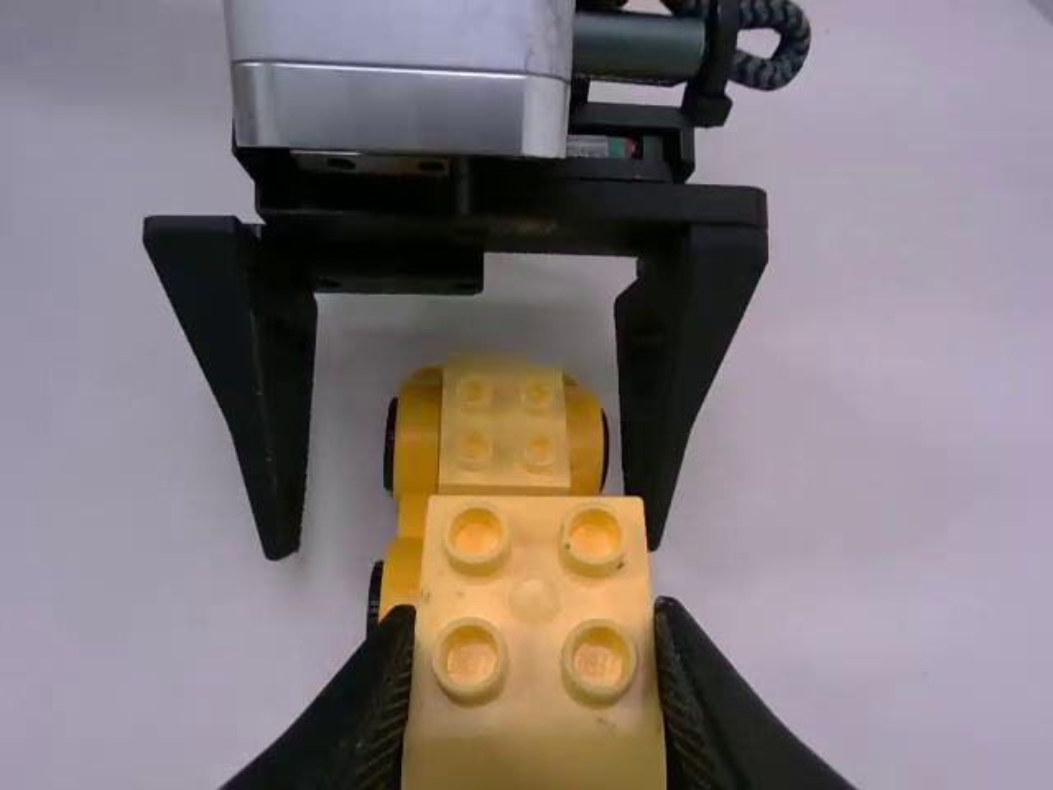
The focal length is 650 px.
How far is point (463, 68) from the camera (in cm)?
8.0
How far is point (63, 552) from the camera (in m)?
0.17
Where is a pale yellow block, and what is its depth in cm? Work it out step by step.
Location: (535, 683)
Edge pixels: (415, 642), (652, 642)
Size in the image = 652 - 415 = 237 px
True size ≈ 3.2 cm
Depth = focal length * true size / size in the image = 650 * 3.2 / 237 = 8.8 cm
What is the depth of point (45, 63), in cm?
27.7
